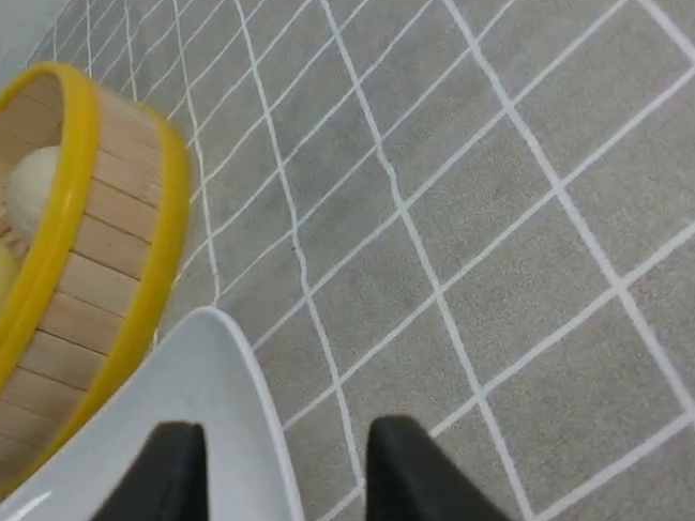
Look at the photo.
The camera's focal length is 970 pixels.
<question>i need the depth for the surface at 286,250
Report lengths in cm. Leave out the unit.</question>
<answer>39</answer>
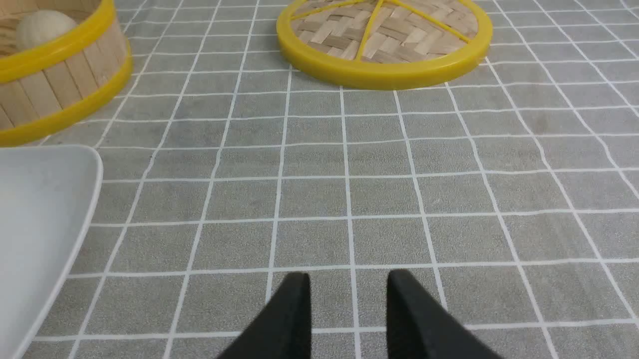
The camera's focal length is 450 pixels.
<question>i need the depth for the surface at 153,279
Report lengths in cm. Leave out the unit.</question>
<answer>24</answer>
